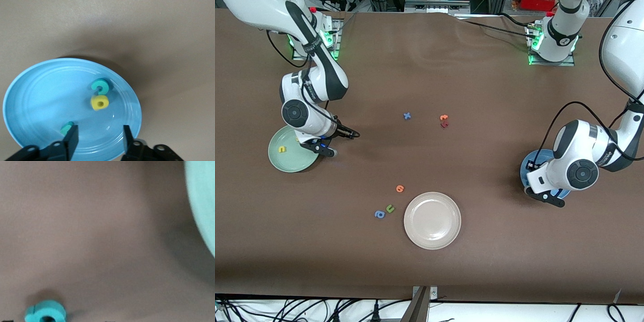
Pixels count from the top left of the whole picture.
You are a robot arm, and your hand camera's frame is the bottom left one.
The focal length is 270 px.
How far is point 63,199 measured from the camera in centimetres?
14.9

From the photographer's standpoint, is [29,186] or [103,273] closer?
[29,186]

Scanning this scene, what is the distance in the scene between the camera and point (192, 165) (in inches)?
4.92

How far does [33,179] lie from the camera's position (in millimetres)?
142

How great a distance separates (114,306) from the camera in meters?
0.182

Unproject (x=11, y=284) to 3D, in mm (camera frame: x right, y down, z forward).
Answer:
(-60, 27, 165)

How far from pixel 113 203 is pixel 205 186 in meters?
0.049

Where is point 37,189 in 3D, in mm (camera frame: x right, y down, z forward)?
(-38, -29, 144)

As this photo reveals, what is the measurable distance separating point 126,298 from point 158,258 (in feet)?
0.113

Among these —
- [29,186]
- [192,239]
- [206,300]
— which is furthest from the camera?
[206,300]

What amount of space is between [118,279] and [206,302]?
0.210 ft

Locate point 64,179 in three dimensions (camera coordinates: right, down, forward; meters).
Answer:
(-0.023, -0.034, 0.144)

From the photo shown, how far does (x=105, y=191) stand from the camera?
150 mm

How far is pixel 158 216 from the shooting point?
160 millimetres

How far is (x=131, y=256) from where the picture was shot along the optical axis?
16.9 centimetres

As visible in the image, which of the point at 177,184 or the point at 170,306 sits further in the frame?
the point at 170,306

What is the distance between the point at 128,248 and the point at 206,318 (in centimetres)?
8.1

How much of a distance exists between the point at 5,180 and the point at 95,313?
10.3 centimetres

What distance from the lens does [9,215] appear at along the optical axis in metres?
0.148

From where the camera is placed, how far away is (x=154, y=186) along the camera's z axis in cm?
15.3

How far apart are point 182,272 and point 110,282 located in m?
0.046

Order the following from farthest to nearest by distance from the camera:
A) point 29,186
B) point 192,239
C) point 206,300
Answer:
1. point 206,300
2. point 192,239
3. point 29,186

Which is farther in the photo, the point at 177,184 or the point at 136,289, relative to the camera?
the point at 136,289
